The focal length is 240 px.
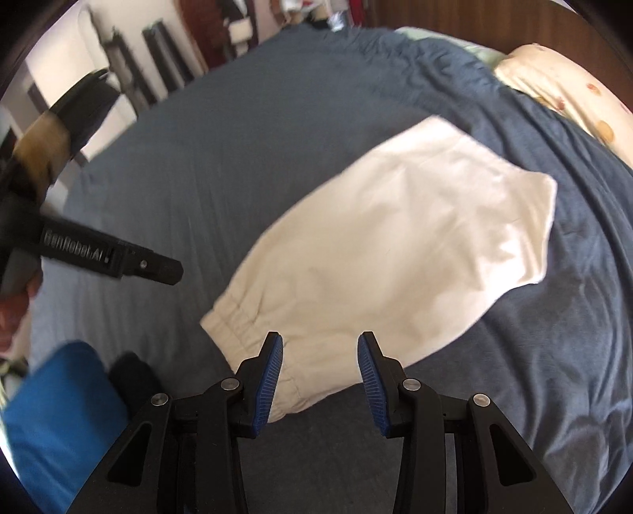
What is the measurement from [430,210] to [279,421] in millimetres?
217

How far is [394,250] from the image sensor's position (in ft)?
0.637

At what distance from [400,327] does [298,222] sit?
13.4cm

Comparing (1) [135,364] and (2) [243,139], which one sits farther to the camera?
(2) [243,139]

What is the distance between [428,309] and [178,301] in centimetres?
23.9

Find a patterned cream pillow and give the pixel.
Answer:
(561, 91)

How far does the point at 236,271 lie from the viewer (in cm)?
23.2

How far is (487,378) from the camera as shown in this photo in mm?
146

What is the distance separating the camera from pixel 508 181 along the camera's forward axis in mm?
201

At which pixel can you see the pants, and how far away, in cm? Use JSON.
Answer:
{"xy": [388, 245], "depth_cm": 19.7}

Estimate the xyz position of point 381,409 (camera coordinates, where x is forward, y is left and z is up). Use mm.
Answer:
(72, -21, -47)

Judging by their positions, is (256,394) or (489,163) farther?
(489,163)

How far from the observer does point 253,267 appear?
225mm

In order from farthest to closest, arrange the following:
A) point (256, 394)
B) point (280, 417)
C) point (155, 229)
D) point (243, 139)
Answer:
1. point (243, 139)
2. point (155, 229)
3. point (280, 417)
4. point (256, 394)

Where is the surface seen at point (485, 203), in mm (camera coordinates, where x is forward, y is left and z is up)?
(193, -164, 67)

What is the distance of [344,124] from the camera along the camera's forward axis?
1.063 ft

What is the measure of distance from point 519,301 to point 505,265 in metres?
0.043

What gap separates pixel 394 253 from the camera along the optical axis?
19.3 cm

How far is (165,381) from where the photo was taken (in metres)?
0.191
